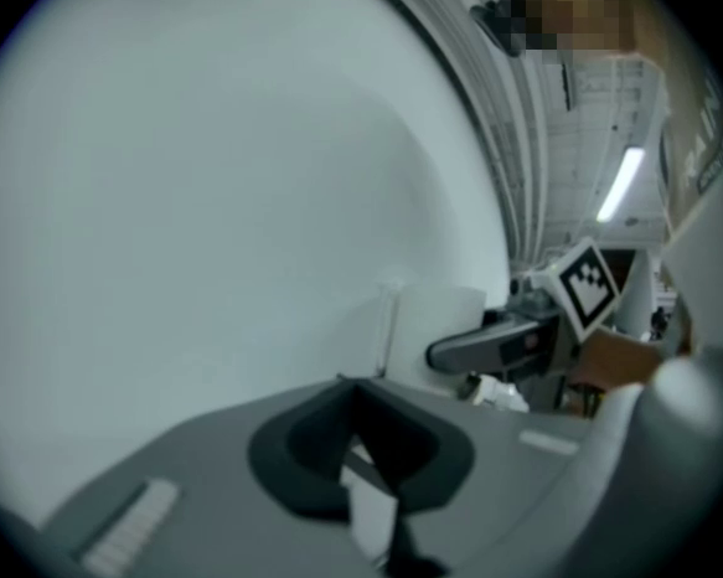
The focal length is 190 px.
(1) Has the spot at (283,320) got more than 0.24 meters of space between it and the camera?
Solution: nope
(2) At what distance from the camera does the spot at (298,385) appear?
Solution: 13.6 centimeters
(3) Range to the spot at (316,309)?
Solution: 15.0 centimeters
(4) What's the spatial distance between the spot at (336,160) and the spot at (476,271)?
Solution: 63.1 centimeters
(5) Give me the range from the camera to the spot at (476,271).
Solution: 61.3 centimeters
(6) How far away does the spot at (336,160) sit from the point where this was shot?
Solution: 16.3 centimeters
